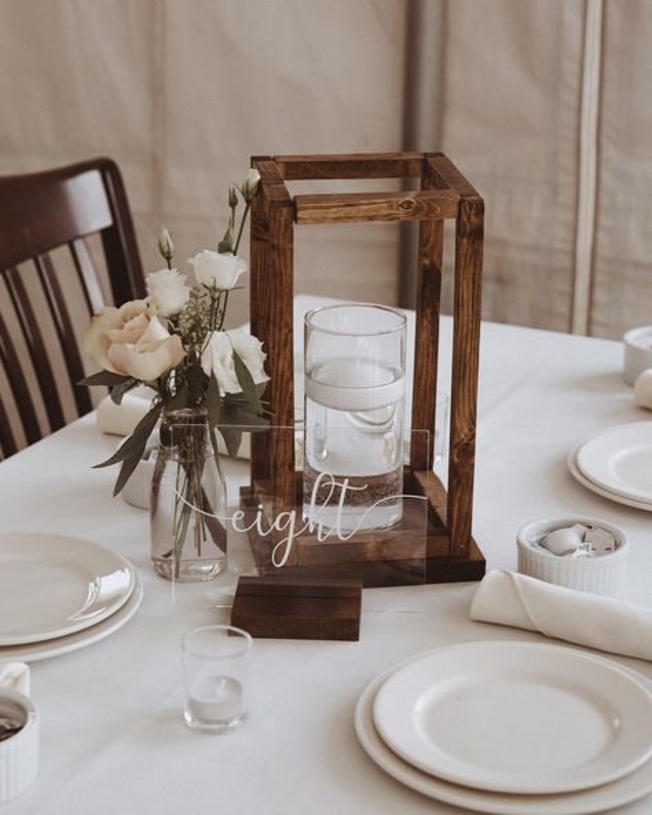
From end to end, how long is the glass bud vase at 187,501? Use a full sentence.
A ruler laid along the glass bud vase at 187,501 would read about 13 cm.

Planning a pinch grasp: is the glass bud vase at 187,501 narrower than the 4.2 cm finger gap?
no

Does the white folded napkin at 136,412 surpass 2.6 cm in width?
yes

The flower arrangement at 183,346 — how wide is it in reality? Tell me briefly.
For the flower arrangement at 183,346, the width is 13 cm.

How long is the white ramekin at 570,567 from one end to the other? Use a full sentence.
Based on the photo, the length of the white ramekin at 570,567 is estimated at 9 cm.

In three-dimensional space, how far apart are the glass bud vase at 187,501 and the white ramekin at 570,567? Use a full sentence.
From the glass bud vase at 187,501 to the white ramekin at 570,567 it is 30 cm.

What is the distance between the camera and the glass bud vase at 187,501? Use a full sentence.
The glass bud vase at 187,501 has a depth from the camera of 147 cm.

